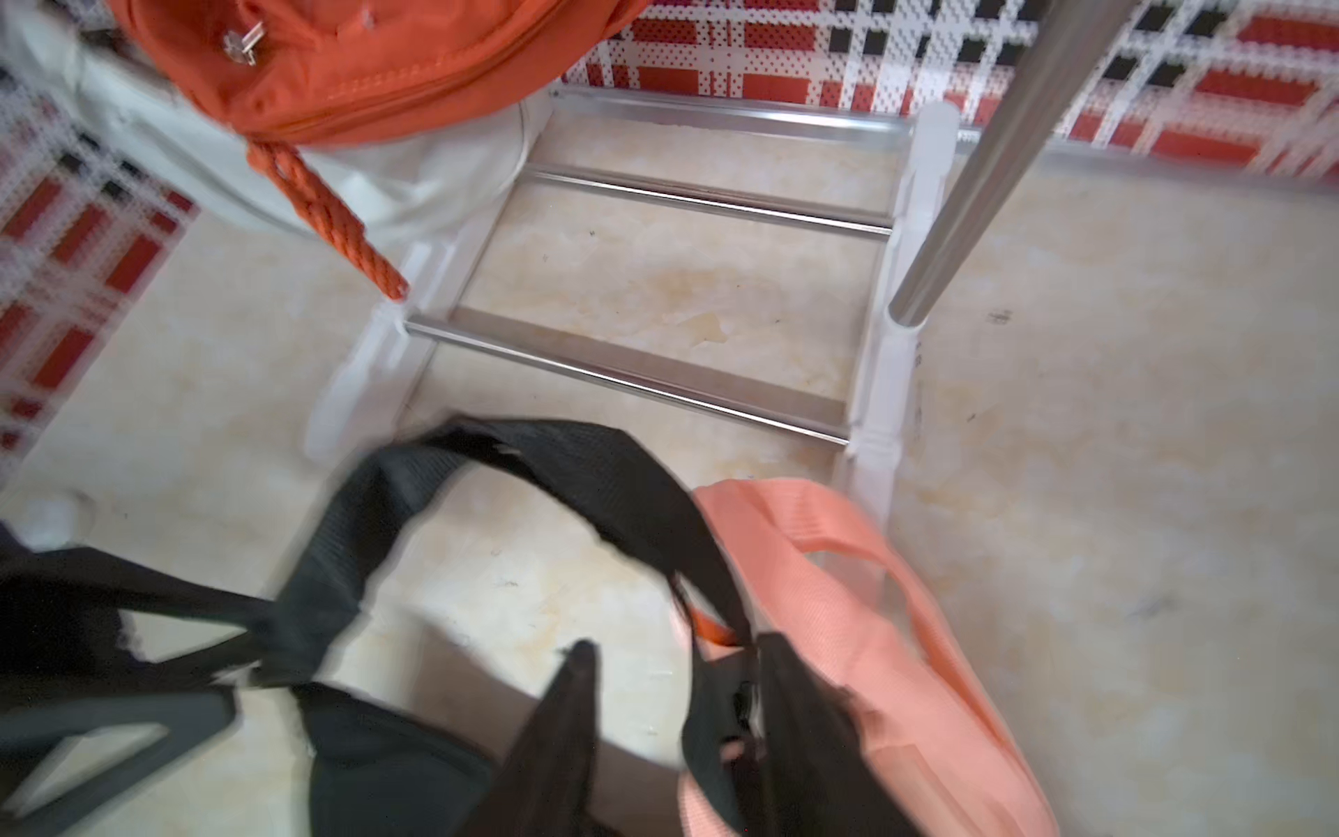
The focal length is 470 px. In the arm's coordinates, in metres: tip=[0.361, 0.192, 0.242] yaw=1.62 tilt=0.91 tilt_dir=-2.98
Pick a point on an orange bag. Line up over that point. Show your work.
Orange bag: at (375, 65)
Going straight down, the gripper lands at: (724, 658)
Offset right in the image ≈ -0.119 m
Offset up in the image ≈ 0.196 m
Image right, in the arm's axes = (cos(yaw), sin(yaw)) = (cos(1.62), sin(1.62)) = (-0.049, 0.999)
Image up, in the arm's axes = (-sin(yaw), cos(yaw)) = (-0.999, -0.049)
Move = offset right × image right + offset up × image up = -0.119 × (-0.049, 0.999) + 0.196 × (-0.999, -0.049) = (-0.190, -0.128) m
Target = tip + move = (0.361, 0.192) + (-0.190, -0.128) = (0.171, 0.064) m
Length of the move = √((-0.190)² + (-0.128)²) = 0.229 m
Lined up already (within 0.02 m)? 0.229 ≥ 0.02, so no
